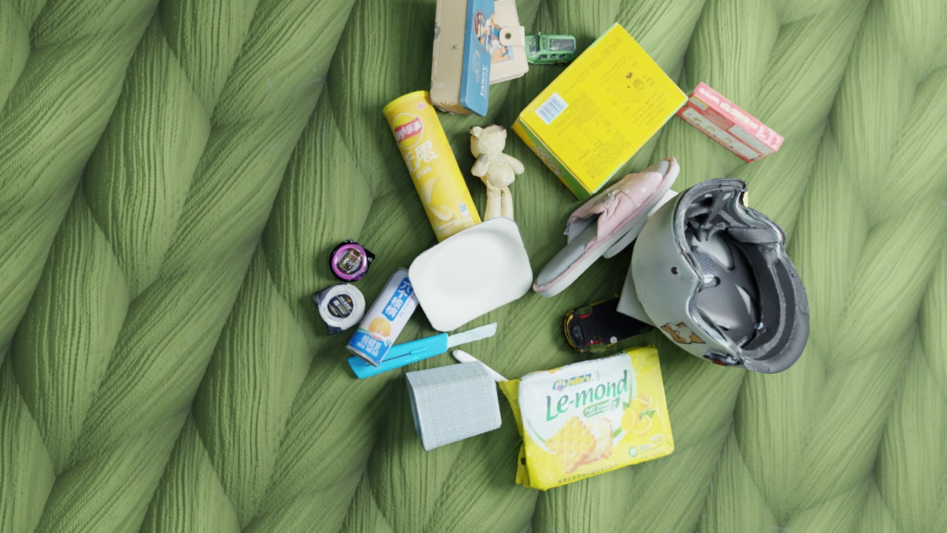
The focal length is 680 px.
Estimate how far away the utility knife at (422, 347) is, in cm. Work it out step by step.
Opposite edges: (351, 369), (496, 332)
True span across the view ≈ 21.3 cm
Apparent span = √((496 - 351)² + (369 - 332)²) = 150 px
Depth = focal length × true span / apparent span = 680 × 21.3 / 150 = 96.6 cm
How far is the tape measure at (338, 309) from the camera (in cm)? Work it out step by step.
Opposite edges: (320, 316), (363, 295)
True span across the view ≈ 6.6 cm
Apparent span = √((363 - 320)² + (316 - 295)²) = 48 px
Depth = focal length × true span / apparent span = 680 × 6.6 / 48 = 93.5 cm
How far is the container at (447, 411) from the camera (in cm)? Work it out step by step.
Opposite edges: (412, 412), (497, 395)
True span across the view ≈ 12.0 cm
Apparent span = √((497 - 412)² + (412 - 395)²) = 87 px
Depth = focal length × true span / apparent span = 680 × 12.0 / 87 = 93.8 cm
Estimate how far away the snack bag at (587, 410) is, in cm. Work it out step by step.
Opposite edges: (519, 434), (666, 397)
True span across the view ≈ 21.3 cm
Apparent span = √((666 - 519)² + (434 - 397)²) = 152 px
Depth = focal length × true span / apparent span = 680 × 21.3 / 152 = 95.3 cm
